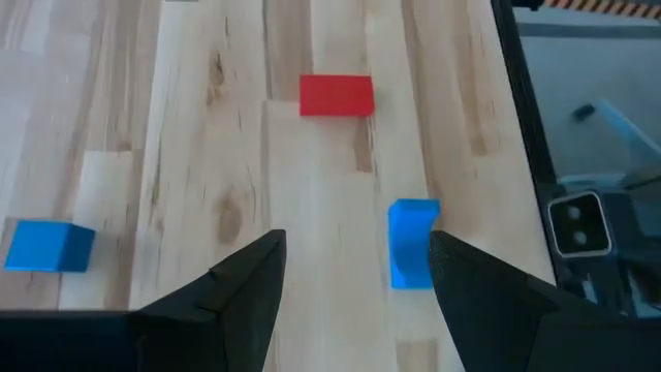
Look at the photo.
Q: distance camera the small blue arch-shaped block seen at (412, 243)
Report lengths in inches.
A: The small blue arch-shaped block seen at (412, 243) sits about 9.4 in away.
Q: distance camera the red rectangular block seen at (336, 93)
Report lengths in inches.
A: The red rectangular block seen at (336, 93) sits about 10.7 in away.
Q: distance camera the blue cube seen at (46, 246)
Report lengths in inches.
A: The blue cube seen at (46, 246) sits about 7.9 in away.
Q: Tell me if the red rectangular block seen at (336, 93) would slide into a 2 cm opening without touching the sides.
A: No.
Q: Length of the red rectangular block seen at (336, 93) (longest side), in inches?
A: It's about 2.3 in long.
